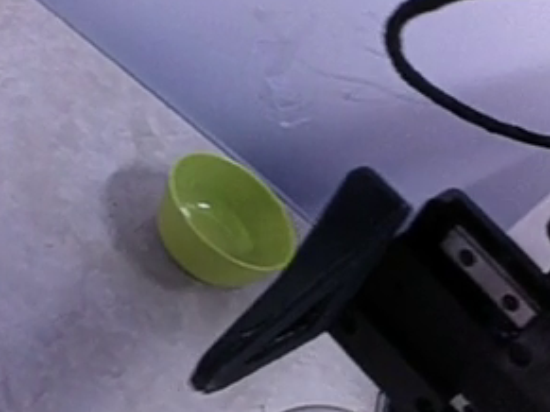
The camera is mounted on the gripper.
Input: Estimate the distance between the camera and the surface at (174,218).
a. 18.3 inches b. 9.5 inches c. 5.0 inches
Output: a
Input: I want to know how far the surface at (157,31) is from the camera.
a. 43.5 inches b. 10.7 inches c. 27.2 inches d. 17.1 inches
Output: c
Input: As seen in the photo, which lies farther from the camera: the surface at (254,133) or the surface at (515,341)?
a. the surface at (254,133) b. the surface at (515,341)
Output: a
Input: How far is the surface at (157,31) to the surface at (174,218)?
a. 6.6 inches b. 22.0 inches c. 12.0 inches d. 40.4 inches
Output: c
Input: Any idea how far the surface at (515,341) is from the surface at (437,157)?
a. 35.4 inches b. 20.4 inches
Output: b
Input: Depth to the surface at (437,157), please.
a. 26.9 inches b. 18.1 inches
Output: a
